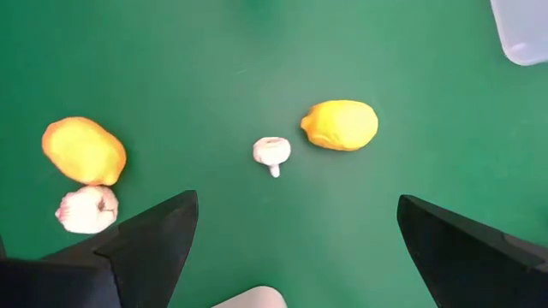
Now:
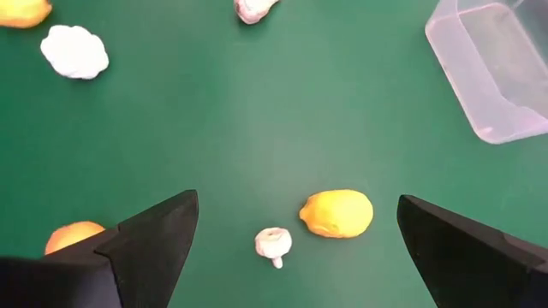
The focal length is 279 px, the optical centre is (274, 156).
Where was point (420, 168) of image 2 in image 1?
[435, 86]
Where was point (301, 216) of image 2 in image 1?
[302, 126]
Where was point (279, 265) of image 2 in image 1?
[276, 174]
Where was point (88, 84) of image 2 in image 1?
out of view
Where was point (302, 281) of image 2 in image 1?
[298, 191]
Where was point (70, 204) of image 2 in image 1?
[64, 101]
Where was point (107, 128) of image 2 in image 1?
[96, 20]
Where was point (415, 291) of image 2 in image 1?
hidden
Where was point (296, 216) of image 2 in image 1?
[297, 128]
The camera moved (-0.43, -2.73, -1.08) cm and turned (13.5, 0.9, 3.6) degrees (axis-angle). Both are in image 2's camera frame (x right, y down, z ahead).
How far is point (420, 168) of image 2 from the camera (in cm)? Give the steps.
Match in image 1: (435, 86)
Lens distortion: small
Without the rotation = (435, 86) rotated by (-13.5, -0.9, -3.6) degrees = (421, 144)
Disparity in y = 144 - 168 = -24 px
Pixels from centre = 144 - 156 = -12 px
Depth = (focal length × move down - pixels from centre × move ahead) / disparity = (279 × (-2.73) - (-12) × (-1.08)) / (-24) = (-761.67 - 12.96) / (-24) = -774.63 / (-24) = 32.3 cm
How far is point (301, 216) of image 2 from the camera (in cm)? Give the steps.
Match in image 1: (302, 126)
Lens distortion: small
Without the rotation = (302, 126) rotated by (-13.5, -0.9, -3.6) degrees = (298, 190)
Disparity in y = 190 - 216 = -26 px
Pixels from centre = 190 - 156 = 34 px
Depth = (focal length × move down - pixels from centre × move ahead) / disparity = (279 × (-2.73) - 34 × (-1.08)) / (-26) = (-761.67 - (-36.72)) / (-26) = -724.95 / (-26) = 27.9 cm
